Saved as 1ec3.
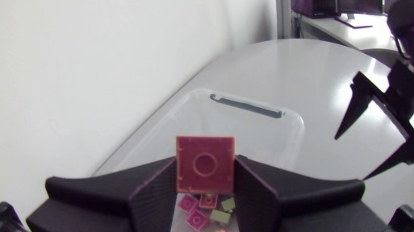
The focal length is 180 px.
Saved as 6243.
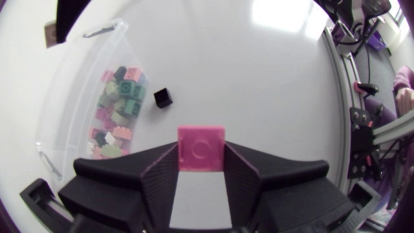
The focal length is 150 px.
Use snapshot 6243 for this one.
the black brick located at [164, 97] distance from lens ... 30.0cm
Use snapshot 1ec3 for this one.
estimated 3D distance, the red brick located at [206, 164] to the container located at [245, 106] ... 19.6cm
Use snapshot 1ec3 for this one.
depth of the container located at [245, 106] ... 28.0cm
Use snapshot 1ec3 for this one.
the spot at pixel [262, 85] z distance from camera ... 56.4cm
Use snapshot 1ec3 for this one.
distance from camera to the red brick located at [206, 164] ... 9.9cm
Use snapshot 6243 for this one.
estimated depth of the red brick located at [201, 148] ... 9.8cm
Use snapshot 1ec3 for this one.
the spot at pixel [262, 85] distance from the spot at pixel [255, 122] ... 31.7cm
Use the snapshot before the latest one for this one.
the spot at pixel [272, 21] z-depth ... 129.8cm
